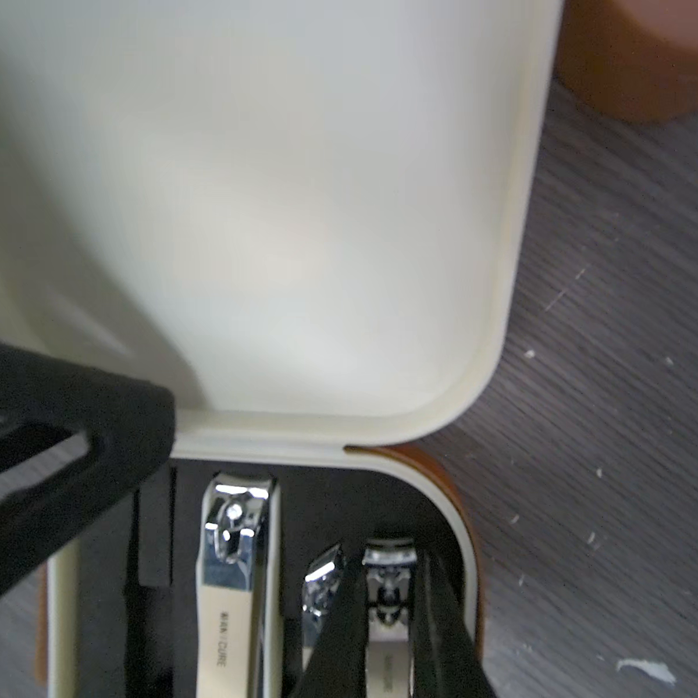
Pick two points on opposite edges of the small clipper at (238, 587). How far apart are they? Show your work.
Real span ≈ 1.6 cm
Opposite edges: (196, 585), (265, 589)
Span in the image = √((265 - 196)² + (589 - 585)²) = 69 px
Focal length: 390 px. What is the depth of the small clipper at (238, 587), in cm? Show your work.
Distance = focal length · real span / span in the image = 390 · 1.6 / 69 = 9.0 cm
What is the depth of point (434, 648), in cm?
6.8
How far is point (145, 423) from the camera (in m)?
0.072
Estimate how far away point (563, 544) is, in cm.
10.6
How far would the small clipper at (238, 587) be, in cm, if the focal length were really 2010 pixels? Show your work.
Distance = focal length · real span / span in the image = 2010 · 1.6 / 69 = 46.6 cm
